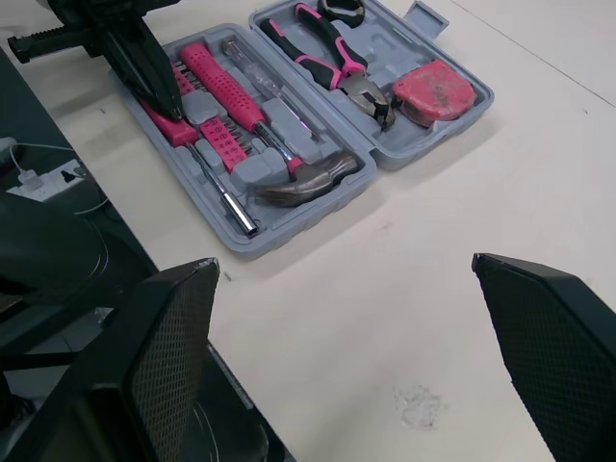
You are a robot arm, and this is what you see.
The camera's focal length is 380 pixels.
Looking through the camera, the spot at (500, 136) is about 320mm away.
The opened tool case at (290, 223) is at a depth of 248mm.
Looking at the spot at (126, 154) and the spot at (361, 320), the one further back is the spot at (126, 154).
Compared with the spot at (375, 361), the spot at (538, 188) is farther from the lens by 69mm.
The estimated depth of the spot at (205, 319) from the camera is 92mm.
The spot at (251, 218) sits 254mm from the camera.
